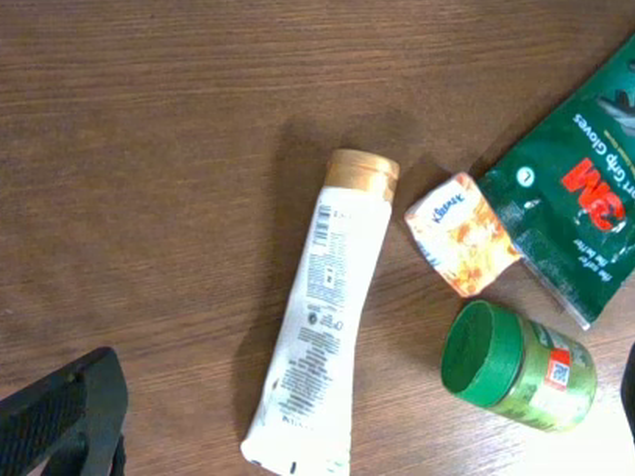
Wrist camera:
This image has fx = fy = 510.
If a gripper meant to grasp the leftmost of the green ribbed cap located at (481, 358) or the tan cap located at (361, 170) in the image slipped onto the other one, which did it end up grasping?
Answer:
the green ribbed cap
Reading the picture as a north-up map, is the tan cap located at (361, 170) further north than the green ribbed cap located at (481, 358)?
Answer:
yes
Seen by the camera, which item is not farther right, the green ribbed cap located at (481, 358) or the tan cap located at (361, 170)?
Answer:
the tan cap
